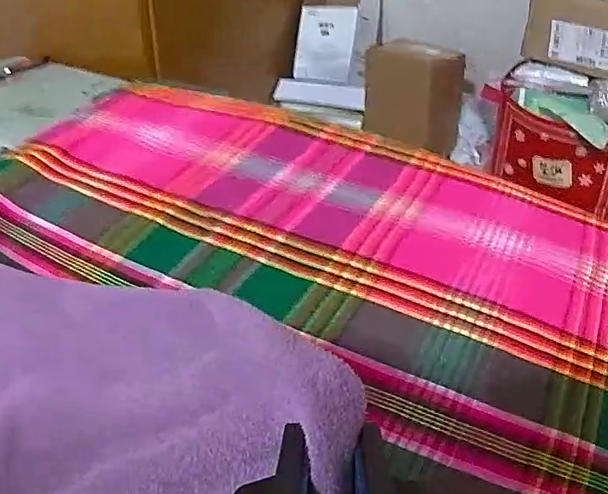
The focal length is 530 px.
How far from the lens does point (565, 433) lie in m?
0.22

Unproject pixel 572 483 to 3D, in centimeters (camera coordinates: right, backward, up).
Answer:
(12.2, -19.7, -10.5)

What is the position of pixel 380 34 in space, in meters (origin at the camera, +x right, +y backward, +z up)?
(0.181, -1.202, 0.524)

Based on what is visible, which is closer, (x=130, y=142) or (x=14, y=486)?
(x=14, y=486)

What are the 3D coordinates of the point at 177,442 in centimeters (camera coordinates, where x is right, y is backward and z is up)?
(-4.0, -15.3, -6.0)

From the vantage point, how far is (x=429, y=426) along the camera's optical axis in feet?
0.74

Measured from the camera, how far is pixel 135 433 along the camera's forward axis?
15.9cm

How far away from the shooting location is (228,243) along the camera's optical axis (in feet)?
1.06

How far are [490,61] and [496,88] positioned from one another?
0.07 m

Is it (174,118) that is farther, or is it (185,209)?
(174,118)

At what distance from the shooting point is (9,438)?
15.8 centimetres

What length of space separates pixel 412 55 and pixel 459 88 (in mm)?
148

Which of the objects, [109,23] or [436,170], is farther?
[109,23]

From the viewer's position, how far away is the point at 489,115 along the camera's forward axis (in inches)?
42.06

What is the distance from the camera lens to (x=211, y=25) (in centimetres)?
98.8

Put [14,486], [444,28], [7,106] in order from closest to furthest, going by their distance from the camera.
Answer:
[14,486]
[7,106]
[444,28]

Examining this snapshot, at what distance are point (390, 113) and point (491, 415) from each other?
876 millimetres

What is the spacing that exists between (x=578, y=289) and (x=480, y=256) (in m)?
0.07

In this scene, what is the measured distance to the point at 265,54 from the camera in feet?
3.84

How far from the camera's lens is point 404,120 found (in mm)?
1013

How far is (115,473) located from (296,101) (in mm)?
1136

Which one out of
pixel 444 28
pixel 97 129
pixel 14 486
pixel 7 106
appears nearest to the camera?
pixel 14 486

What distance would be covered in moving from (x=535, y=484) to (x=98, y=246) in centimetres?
28.5
